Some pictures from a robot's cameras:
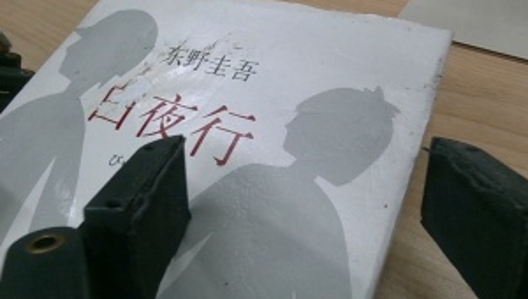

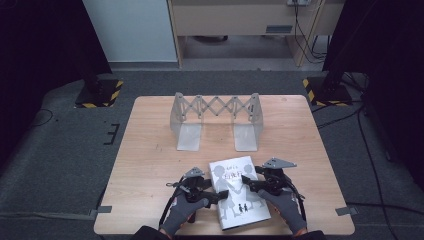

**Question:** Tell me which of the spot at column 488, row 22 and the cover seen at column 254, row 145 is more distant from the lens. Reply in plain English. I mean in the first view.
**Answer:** The spot at column 488, row 22 is the more distant one.

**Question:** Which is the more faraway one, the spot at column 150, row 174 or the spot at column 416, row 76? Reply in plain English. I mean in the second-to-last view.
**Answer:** That's the spot at column 416, row 76.

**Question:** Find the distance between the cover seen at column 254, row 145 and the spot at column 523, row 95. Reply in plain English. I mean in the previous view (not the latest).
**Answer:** 120 mm

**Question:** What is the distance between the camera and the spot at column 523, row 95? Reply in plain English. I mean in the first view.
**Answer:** Around 154 mm.

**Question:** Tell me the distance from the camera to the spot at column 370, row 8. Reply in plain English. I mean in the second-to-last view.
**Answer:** The spot at column 370, row 8 sits about 209 mm away.

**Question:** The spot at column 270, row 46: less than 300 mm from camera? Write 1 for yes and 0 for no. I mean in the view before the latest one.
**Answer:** 1

